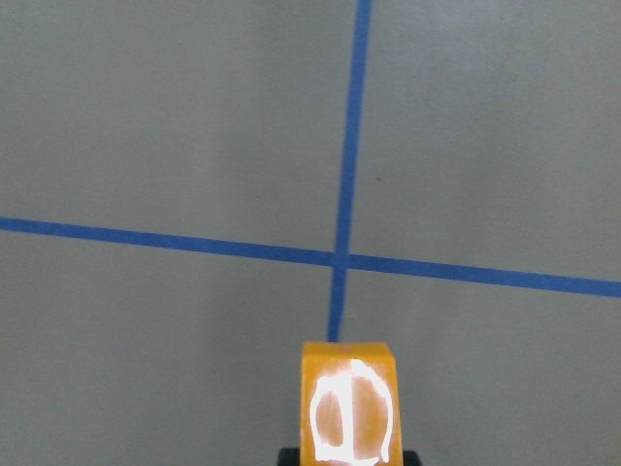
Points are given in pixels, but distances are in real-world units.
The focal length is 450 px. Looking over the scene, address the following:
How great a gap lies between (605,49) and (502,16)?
7.0 cm

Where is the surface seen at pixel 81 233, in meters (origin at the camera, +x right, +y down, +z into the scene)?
(-0.176, 0.002, 0.344)

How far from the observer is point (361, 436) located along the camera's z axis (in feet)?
0.466

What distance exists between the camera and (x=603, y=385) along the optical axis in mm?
297

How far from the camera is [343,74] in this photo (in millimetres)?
314

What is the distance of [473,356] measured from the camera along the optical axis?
30.7 cm

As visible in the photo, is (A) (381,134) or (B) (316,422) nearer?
(B) (316,422)

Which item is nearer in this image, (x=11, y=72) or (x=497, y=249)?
(x=497, y=249)

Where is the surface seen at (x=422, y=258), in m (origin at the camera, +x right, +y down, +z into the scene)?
(0.077, 0.019, 0.310)

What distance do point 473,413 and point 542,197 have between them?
0.504 ft

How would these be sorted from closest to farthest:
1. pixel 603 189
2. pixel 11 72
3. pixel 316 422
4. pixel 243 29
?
pixel 316 422
pixel 603 189
pixel 243 29
pixel 11 72

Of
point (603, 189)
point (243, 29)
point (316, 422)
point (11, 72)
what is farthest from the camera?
point (11, 72)

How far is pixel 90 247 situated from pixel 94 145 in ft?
0.255

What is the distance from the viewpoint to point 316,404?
14.6 centimetres

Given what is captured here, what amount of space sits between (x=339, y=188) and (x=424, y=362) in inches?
5.31

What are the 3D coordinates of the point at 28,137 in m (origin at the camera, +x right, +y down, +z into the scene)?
(-0.220, -0.073, 0.348)

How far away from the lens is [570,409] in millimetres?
300

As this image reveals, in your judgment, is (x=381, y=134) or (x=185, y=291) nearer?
(x=381, y=134)

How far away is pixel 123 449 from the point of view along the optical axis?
0.343m

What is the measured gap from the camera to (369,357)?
0.151 metres

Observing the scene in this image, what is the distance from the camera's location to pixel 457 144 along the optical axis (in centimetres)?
30.6

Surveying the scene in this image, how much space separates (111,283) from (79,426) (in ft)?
0.379

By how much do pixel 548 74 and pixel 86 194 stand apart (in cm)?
34.0
